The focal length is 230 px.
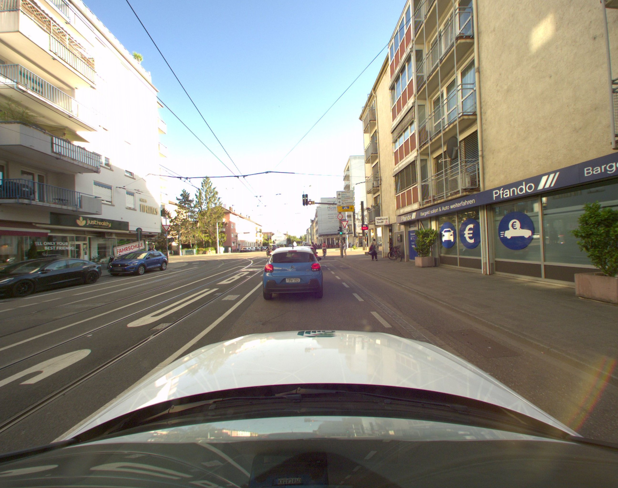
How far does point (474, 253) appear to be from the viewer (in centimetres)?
900

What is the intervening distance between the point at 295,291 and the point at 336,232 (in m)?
68.8

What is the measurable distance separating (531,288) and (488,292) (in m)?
1.10

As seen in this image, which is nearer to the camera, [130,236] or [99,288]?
[99,288]

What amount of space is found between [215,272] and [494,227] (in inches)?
544

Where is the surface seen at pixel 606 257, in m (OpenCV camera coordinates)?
(5.69, 0.28, 4.48)

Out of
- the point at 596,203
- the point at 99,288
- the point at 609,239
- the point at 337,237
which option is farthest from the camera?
the point at 337,237

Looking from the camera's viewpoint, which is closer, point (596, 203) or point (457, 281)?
point (596, 203)

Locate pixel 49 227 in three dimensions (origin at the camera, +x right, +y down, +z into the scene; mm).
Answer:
(-15591, -898, 13689)

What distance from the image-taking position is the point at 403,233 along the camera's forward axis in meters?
15.4

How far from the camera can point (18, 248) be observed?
41.9 feet

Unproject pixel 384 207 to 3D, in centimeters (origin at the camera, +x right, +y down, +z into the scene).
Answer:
(566, -273, 1845)

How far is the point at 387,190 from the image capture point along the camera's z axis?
1761 centimetres

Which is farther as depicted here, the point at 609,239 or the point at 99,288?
the point at 99,288

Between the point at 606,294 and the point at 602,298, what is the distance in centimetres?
11

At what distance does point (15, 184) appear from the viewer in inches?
440

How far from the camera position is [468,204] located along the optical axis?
844 centimetres

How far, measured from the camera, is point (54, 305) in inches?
267

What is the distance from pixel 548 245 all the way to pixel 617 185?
1.98 meters

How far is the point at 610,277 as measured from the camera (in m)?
4.31

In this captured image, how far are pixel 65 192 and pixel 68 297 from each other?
11.6 meters

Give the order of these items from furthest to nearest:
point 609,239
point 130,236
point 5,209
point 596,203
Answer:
1. point 130,236
2. point 5,209
3. point 596,203
4. point 609,239

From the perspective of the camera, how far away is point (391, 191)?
1687 cm
